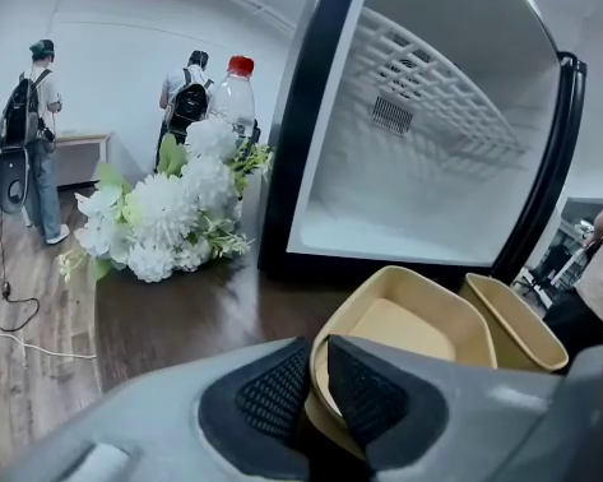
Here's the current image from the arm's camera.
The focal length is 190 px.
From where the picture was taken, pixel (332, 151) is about 32 centimeters away.
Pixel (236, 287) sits 18 centimeters from the camera.
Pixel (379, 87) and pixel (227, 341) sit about 39 centimeters from each other.
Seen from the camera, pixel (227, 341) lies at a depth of 13 centimeters.
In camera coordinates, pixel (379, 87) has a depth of 25 centimeters.
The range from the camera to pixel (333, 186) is 35 centimeters.
